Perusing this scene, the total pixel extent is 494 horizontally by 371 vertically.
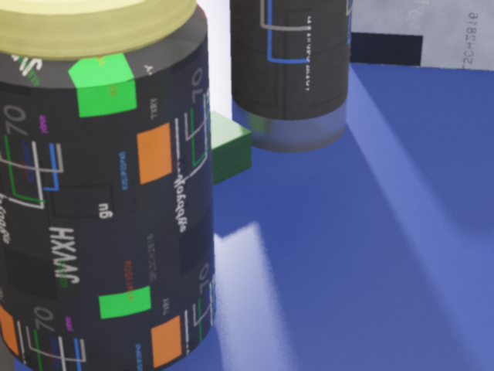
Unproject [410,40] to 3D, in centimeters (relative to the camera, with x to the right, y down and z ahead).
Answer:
(7.3, -6.4, 48.0)

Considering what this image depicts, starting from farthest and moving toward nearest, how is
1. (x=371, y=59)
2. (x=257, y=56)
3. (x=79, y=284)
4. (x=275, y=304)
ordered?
(x=371, y=59), (x=257, y=56), (x=275, y=304), (x=79, y=284)

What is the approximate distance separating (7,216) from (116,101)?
0.049m

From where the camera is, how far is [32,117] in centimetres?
26.4

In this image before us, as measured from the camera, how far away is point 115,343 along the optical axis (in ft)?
0.999

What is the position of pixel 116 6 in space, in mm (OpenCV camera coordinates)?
(-31, -42, 253)

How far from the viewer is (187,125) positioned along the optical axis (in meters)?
0.282

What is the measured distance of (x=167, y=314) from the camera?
0.307 metres

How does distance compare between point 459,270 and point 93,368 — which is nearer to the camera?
point 93,368

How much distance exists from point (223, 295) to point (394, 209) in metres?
0.079

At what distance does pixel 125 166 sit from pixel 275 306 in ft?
0.316

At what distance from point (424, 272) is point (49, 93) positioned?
0.158 meters

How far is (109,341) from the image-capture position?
303 mm

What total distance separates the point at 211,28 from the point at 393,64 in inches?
3.66

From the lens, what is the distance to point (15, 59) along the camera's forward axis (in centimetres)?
26.2

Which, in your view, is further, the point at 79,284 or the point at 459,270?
the point at 459,270

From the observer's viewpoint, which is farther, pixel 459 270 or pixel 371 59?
pixel 371 59

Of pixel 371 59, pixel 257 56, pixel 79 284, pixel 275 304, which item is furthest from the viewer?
pixel 371 59

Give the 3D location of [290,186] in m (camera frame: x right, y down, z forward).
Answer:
(0.016, 0.000, 0.408)

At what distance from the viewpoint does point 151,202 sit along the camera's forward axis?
0.931ft

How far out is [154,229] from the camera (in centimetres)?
28.9

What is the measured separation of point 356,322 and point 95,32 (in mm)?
138

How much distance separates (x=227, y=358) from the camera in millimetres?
330
